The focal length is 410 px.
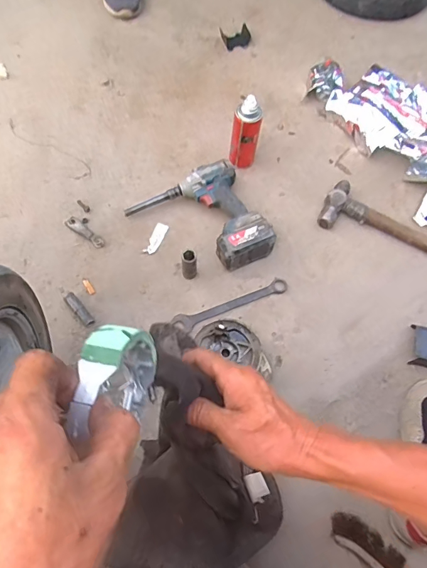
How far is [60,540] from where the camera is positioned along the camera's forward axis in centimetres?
17.4

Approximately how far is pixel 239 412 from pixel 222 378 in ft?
0.111

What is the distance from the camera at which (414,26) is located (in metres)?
1.169

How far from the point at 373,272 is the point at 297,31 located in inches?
29.90

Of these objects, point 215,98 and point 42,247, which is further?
point 215,98

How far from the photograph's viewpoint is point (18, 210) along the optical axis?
887mm

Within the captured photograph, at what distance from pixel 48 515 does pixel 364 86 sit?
120.0 cm

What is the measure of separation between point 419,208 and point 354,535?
682 millimetres

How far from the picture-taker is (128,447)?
0.213m

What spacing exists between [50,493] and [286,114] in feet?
3.403

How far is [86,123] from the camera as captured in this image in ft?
3.273

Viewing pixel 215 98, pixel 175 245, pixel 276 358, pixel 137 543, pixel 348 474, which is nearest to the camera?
pixel 348 474

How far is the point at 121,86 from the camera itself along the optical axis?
1.044 metres

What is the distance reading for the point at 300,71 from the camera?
3.620ft

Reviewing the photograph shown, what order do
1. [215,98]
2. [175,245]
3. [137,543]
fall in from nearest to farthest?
[137,543] → [175,245] → [215,98]

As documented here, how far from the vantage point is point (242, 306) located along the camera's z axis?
0.826 metres

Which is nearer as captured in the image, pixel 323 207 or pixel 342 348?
pixel 342 348

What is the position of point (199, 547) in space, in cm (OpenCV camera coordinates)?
(-1.9, 35.0, 54.4)

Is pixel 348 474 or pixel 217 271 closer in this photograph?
pixel 348 474

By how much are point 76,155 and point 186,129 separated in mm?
271

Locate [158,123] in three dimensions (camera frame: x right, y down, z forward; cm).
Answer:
(-13.4, -39.4, 100.4)

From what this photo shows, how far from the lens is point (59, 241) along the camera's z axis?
0.862 meters

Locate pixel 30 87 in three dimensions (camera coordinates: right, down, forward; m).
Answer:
(-0.461, -0.496, 1.034)
